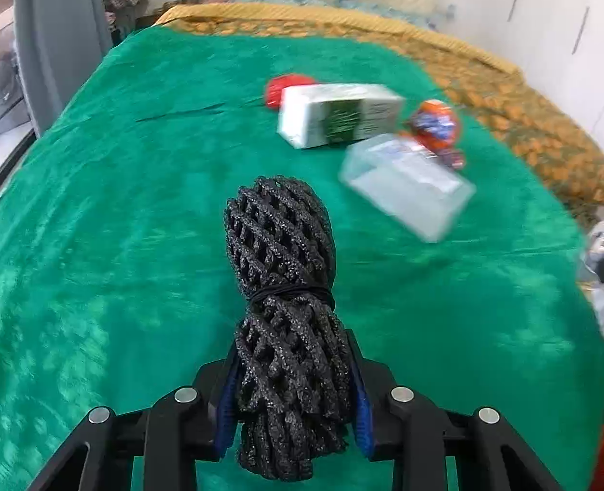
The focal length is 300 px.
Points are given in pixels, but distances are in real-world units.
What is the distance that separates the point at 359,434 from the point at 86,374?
13.8 cm

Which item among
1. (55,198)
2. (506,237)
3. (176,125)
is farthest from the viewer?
(176,125)

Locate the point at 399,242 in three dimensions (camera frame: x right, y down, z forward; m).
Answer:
(0.067, -0.003, 0.198)

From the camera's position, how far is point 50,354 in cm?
11.4

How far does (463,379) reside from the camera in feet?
0.449

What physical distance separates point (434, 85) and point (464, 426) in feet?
2.052

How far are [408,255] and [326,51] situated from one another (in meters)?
0.531

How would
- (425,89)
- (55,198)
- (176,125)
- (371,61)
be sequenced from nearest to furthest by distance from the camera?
(55,198), (176,125), (425,89), (371,61)

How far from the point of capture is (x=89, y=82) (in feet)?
1.149

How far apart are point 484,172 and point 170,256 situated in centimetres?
33.8

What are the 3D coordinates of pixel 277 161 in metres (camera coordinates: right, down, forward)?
(-0.020, -0.071, 0.242)

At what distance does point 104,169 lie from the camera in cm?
21.8

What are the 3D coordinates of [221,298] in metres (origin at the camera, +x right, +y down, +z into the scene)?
(-0.044, 0.029, 0.155)

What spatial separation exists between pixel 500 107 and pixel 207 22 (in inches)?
35.90

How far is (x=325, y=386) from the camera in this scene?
81 millimetres

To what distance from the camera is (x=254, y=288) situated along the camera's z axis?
0.111m

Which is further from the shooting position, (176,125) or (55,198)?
(176,125)

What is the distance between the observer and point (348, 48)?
567 millimetres

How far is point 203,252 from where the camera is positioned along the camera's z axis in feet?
0.568

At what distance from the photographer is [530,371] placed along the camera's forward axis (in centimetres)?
14.2

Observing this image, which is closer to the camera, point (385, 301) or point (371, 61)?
point (385, 301)

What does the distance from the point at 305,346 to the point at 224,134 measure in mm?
235

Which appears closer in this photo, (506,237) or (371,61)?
(506,237)
